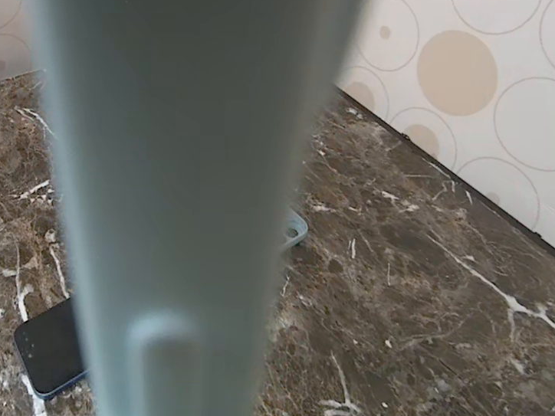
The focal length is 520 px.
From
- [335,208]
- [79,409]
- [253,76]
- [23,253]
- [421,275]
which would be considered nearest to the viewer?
[253,76]

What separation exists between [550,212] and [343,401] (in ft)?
1.193

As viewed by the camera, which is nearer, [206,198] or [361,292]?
[206,198]

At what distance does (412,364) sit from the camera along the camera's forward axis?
52.9 cm

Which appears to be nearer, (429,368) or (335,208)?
(429,368)

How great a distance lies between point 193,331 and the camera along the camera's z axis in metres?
0.048

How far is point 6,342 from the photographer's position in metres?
0.447

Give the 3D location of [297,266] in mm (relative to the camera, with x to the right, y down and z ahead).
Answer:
(16, 54, 572)

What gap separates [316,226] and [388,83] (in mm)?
277

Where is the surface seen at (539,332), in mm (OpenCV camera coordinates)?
(245, 106, 584)

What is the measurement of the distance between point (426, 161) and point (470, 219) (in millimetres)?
96

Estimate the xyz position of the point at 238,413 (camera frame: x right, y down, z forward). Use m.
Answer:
(-0.005, 0.020, 0.057)

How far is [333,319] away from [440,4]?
401 millimetres

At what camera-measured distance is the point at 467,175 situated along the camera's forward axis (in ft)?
2.453

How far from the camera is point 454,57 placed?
69.5 cm

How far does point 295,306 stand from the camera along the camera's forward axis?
0.540m

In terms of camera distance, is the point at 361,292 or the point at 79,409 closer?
the point at 79,409

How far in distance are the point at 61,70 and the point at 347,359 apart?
0.506 m

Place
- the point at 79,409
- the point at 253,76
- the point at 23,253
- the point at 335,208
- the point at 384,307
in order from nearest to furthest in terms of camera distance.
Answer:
the point at 253,76 → the point at 79,409 → the point at 23,253 → the point at 384,307 → the point at 335,208

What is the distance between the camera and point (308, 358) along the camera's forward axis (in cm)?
50.9

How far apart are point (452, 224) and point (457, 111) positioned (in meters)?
0.153

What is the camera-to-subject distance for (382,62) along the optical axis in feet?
2.539

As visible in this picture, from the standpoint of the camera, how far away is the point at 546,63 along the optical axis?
623 mm
